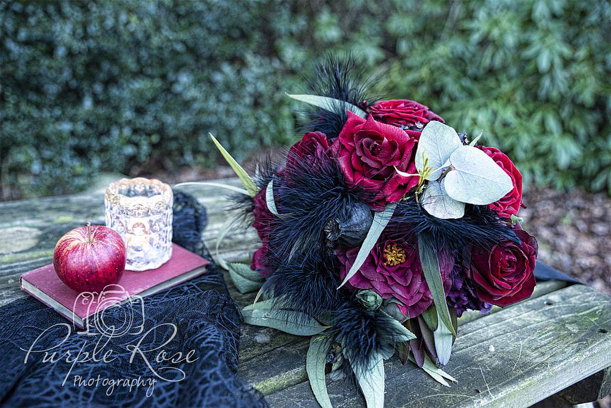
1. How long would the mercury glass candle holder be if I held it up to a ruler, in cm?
10.1 cm
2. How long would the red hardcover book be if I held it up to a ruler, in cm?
19.1 cm
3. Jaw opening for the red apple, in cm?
7.1 cm
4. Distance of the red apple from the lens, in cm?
59.5 cm
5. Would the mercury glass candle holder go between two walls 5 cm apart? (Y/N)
N
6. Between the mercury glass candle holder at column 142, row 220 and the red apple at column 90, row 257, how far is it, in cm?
8.4 cm
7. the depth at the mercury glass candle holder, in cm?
66.4 cm
